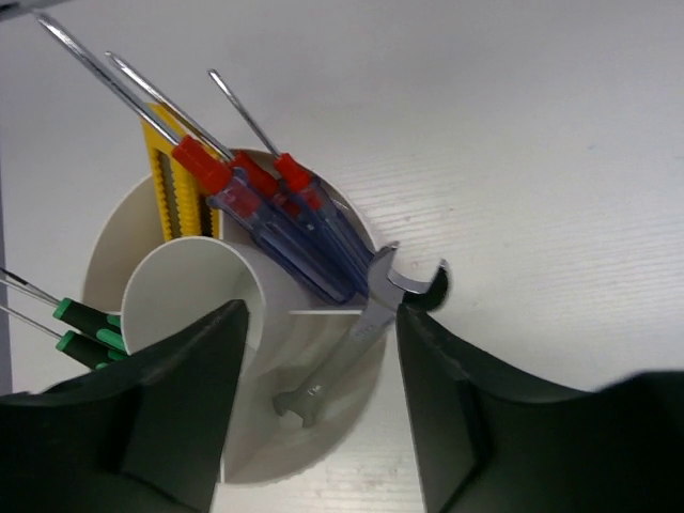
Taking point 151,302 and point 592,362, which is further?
point 592,362

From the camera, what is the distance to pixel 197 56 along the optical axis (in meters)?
0.298

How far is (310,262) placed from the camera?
0.582 feet

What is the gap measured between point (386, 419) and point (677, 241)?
7.52 inches

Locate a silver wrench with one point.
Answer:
[363, 324]

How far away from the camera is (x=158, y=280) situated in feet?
0.541

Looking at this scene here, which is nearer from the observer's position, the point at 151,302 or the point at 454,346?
the point at 454,346

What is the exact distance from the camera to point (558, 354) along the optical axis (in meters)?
0.235

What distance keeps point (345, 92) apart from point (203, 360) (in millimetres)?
220

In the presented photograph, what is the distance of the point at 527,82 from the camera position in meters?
0.247

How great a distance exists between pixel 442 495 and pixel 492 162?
20.6 cm

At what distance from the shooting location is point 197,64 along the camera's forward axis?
0.297 metres

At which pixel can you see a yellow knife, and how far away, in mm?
(171, 182), 175 mm

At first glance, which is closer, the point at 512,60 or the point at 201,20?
the point at 512,60

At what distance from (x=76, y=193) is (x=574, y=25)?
0.356m

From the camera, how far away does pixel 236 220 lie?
6.42 inches

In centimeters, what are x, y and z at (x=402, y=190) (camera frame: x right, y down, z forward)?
(4.0, -4.5, 25.9)

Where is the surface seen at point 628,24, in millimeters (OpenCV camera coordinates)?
(167, -137, 237)

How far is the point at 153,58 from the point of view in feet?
1.003
